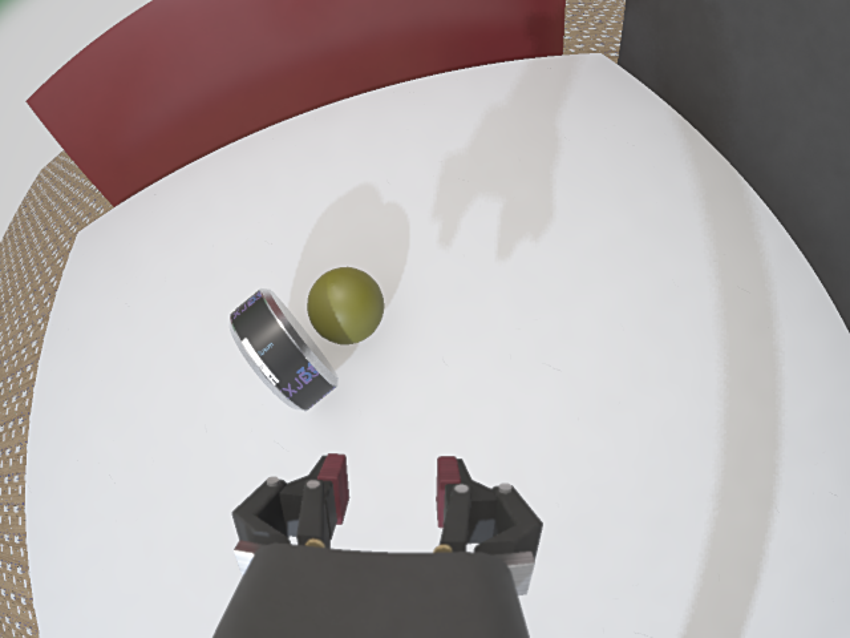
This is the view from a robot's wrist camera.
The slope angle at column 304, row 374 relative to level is 63 degrees.
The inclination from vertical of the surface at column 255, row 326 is 84 degrees.
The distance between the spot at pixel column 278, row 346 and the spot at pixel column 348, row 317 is 0.06 metres.
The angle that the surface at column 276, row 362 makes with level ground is 41 degrees.
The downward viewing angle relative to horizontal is 61 degrees.
